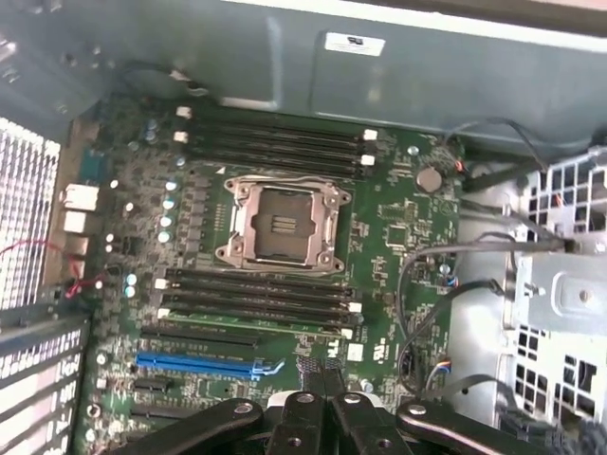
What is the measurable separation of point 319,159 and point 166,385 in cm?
21.3

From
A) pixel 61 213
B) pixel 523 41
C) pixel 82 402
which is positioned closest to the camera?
pixel 523 41

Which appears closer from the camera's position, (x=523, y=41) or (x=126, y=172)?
(x=523, y=41)

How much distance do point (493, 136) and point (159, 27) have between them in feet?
0.843

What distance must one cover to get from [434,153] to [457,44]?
5.22 inches

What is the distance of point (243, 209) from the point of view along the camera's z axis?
0.970 ft

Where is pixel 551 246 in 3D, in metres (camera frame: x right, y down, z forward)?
(0.161, 0.010, 0.239)

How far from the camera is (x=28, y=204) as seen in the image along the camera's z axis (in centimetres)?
23.7

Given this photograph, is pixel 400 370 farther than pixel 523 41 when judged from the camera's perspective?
Yes

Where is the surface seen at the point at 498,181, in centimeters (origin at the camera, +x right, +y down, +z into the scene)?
(17.1, -4.4, 32.4)

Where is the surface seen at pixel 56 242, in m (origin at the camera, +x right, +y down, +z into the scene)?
(-0.179, 0.008, 0.268)

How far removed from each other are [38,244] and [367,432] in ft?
0.856

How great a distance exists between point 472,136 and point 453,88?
0.084m

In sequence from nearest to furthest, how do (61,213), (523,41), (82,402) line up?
(523,41)
(61,213)
(82,402)

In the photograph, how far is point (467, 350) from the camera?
12.58 inches

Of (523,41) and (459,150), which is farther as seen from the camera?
(459,150)

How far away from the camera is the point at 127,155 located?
0.302 m

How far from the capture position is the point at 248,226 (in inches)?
11.54

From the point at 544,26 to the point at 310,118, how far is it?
0.580ft

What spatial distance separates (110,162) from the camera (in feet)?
0.987

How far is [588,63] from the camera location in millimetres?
189

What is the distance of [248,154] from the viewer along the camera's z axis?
305 millimetres

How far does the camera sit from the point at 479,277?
31.9 cm
